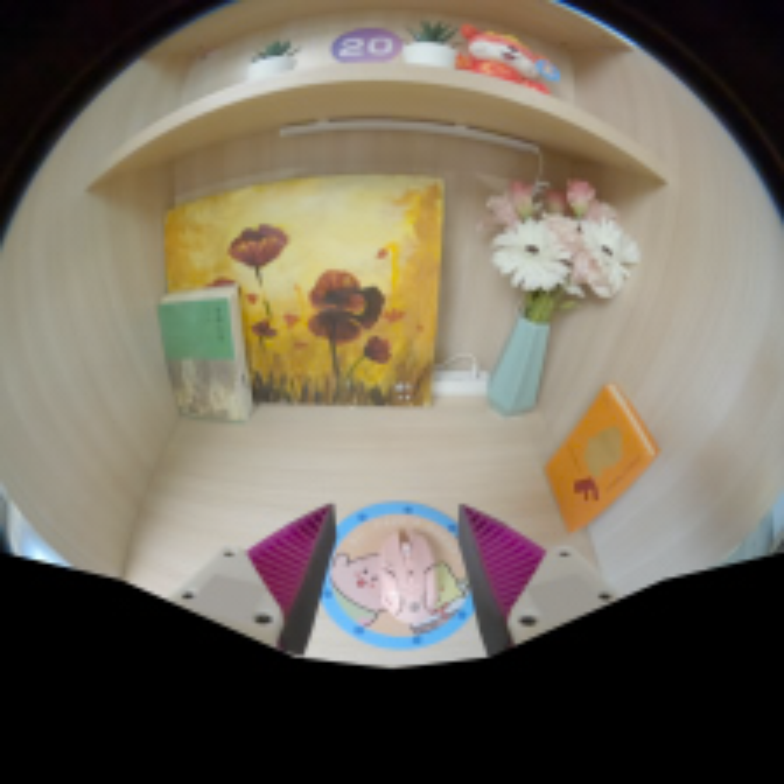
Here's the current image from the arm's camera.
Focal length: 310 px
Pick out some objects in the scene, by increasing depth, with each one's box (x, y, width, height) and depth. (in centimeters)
- round blue coaster: [322, 500, 150, 151], 27.9 cm
- orange book: [546, 385, 112, 147], 32.0 cm
- green book: [158, 287, 94, 133], 43.8 cm
- poppy flower painting: [164, 175, 280, 231], 44.8 cm
- light blue vase: [486, 318, 64, 98], 50.5 cm
- white power strip: [430, 371, 60, 25], 59.5 cm

